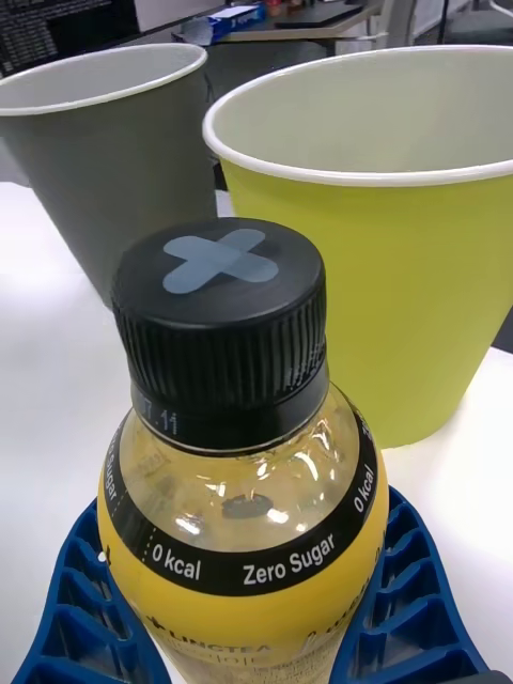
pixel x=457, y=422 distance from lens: 336 mm.
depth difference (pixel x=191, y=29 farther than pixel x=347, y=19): 359 mm.
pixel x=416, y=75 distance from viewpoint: 287 mm.
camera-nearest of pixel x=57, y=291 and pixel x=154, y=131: Pixel x=154, y=131.
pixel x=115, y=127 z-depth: 325 mm.
